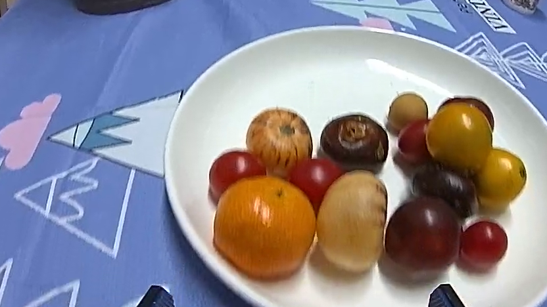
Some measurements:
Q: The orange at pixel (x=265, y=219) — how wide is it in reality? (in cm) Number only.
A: 4.6
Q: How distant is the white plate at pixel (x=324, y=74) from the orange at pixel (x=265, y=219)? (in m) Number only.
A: 0.175
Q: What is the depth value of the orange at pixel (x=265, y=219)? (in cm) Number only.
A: 17.3
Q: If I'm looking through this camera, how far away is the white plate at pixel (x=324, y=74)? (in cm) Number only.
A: 31.2
